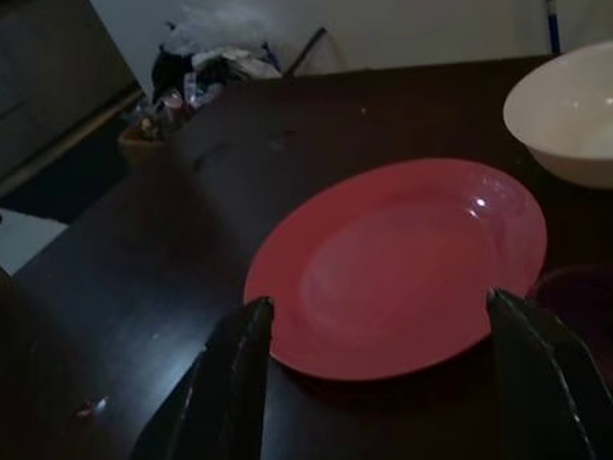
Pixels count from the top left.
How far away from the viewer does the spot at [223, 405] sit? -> 7.5 cm
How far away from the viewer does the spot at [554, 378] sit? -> 7.7 cm
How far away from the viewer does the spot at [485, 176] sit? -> 41.3 cm
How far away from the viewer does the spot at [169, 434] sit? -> 7.1 cm
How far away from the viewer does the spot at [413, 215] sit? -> 42.7 cm
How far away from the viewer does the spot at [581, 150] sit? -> 41.6 cm
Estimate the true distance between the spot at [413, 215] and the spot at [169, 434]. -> 37.1 cm
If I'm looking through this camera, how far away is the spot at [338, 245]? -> 43.1 cm
